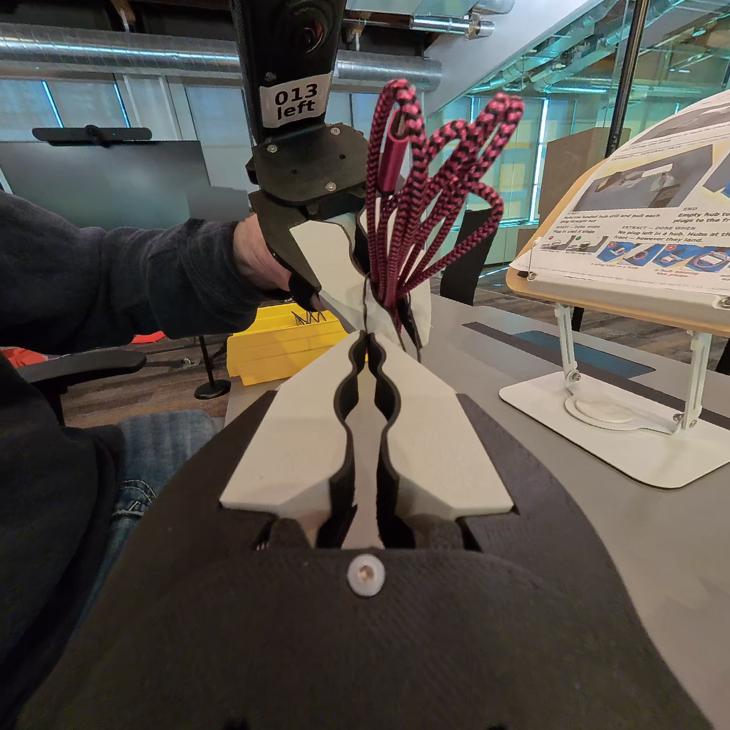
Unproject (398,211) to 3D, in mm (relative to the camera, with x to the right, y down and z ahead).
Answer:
(11, -48, 96)

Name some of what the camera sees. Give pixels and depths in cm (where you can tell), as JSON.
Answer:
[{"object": "thin tie wire", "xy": [366, 292]}, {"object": "white document stand", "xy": [592, 442], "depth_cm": 35.8}]

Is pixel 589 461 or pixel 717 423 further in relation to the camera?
pixel 717 423

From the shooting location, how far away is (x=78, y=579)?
0.26 metres

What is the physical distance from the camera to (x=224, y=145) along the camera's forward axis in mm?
4288

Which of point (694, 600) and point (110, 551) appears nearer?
point (694, 600)

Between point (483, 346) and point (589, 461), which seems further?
point (483, 346)

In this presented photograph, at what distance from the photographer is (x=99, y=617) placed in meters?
0.05

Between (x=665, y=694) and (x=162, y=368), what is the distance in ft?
10.23

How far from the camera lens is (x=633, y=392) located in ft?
1.49

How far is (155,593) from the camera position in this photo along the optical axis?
1.98 inches

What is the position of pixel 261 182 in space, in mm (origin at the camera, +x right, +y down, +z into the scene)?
(-58, -103, 172)

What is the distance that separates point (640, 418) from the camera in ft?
1.26

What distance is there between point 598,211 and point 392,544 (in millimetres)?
468

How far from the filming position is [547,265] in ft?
1.32

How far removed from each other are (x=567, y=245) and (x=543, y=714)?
484 mm

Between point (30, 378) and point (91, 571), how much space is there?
1.223ft

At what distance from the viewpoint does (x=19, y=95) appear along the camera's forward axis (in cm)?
341.8
